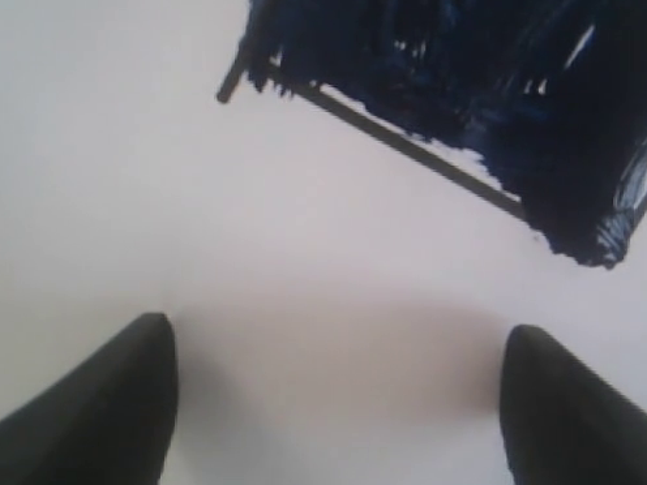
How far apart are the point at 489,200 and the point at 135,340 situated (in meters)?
0.071

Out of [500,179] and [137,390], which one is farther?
[500,179]

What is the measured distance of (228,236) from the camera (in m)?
0.128

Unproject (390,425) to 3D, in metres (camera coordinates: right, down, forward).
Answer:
(0.014, 0.037, 0.130)

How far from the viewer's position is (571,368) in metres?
0.100

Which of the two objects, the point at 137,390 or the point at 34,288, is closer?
the point at 137,390

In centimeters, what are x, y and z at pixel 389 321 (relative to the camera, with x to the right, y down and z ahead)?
(1.3, 1.6, 12.8)

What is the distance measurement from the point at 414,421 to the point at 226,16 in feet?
0.288

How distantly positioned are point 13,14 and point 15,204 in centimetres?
3.6

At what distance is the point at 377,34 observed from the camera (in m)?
0.122

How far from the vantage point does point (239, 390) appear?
129 millimetres

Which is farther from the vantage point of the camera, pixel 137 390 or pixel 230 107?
pixel 230 107

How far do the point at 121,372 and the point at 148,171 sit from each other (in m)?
0.046

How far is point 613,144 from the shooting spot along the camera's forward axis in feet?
0.407

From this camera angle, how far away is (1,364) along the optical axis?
129 millimetres

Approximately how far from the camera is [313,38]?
12.4cm

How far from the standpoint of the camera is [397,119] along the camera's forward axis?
12.5 cm

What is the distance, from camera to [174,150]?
12.7 cm

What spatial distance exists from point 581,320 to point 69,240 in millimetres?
102

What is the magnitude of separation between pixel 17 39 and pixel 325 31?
5.8cm

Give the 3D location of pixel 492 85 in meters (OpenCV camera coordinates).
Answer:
(0.033, -0.030, 0.123)
